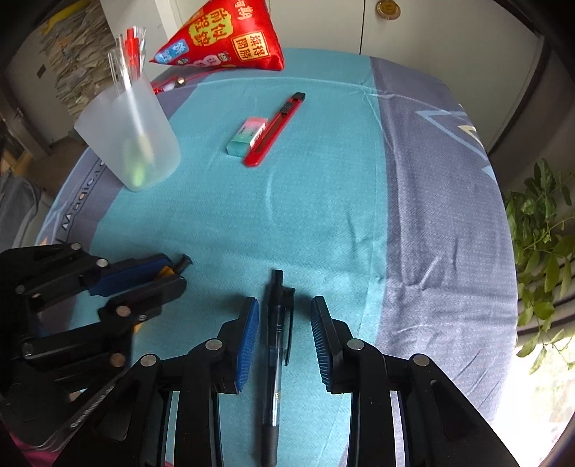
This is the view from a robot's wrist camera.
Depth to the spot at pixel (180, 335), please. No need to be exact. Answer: The distance between the lens and the spot at pixel (180, 335) is 12 centimetres.
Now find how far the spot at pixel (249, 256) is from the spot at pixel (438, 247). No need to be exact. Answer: The distance separating the spot at pixel (438, 247) and the spot at pixel (249, 256) is roughly 13 centimetres.
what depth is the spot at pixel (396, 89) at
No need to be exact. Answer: In camera coordinates, the spot at pixel (396, 89) has a depth of 22 centimetres.
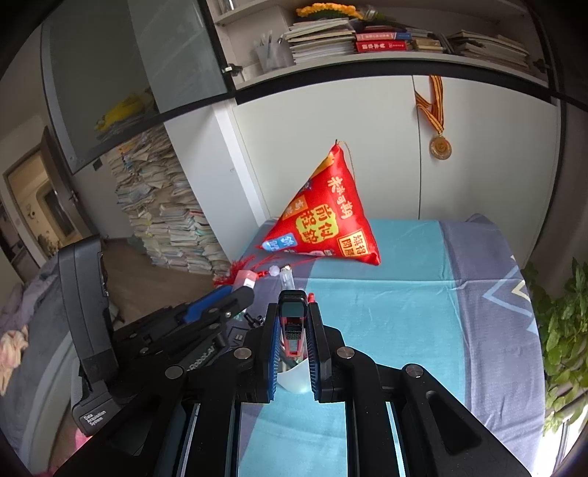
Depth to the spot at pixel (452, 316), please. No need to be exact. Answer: The distance between the lens and the spot at pixel (452, 316) is 25 centimetres.
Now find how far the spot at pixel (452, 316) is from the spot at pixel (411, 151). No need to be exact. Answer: The distance separating the spot at pixel (411, 151) and the spot at pixel (452, 316) is roughly 45 centimetres.
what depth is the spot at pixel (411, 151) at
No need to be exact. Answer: In camera coordinates, the spot at pixel (411, 151) has a depth of 50 centimetres.
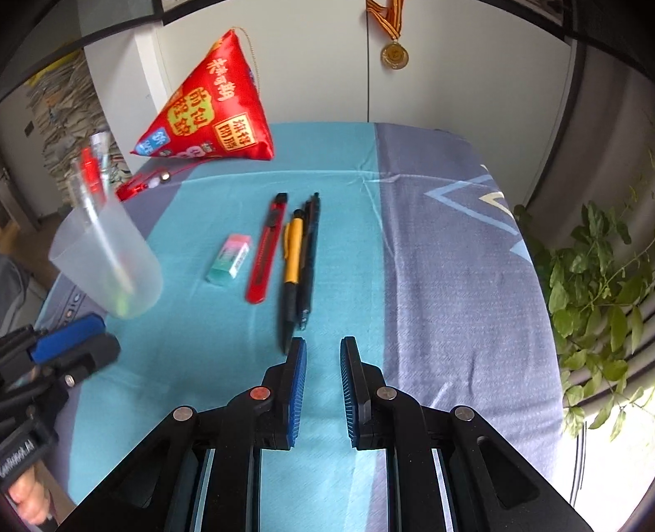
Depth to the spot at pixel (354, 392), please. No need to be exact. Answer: The distance between the lens and the spot at pixel (354, 392) is 8 centimetres.
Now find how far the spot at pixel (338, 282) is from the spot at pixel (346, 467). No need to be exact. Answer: The distance separating the spot at pixel (346, 467) and the spot at pixel (338, 282) is roughly 13 centimetres.
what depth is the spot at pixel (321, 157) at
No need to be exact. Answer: In camera coordinates, the spot at pixel (321, 157) has a depth of 30 centimetres.
